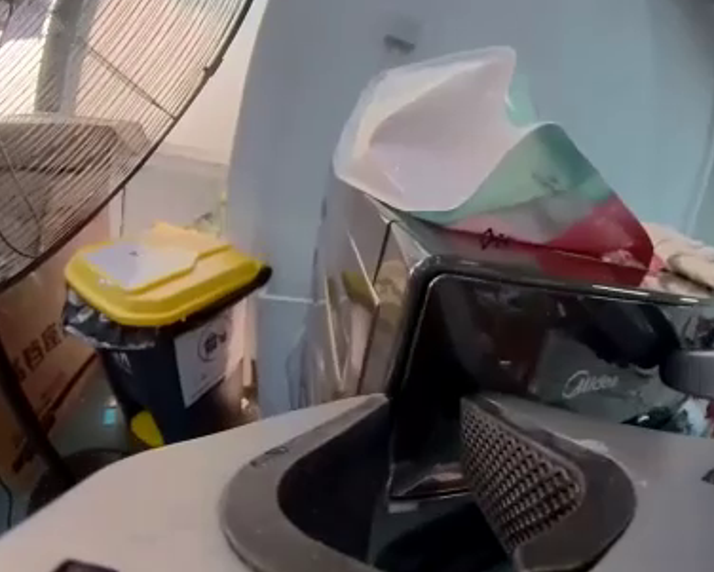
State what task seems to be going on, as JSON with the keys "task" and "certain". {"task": "moving the gripper close to a Midea appliance, possibly to handle it or the bag on top", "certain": false}
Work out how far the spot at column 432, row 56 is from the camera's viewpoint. 24.7 in
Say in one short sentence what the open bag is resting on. The open bag is resting on top of the shiny Midea appliance.
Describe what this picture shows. A gripper with a dark textured finger is in front of a shiny Midea-branded appliance with an open colored bag on top, with a yellow-lidded bin and a large fan off to the left.
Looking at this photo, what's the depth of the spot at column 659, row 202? 37.5 in
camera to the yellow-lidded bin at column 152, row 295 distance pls 19.5 in
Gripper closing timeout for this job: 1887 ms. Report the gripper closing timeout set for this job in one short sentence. The gripper closing timeout is 1887 ms.
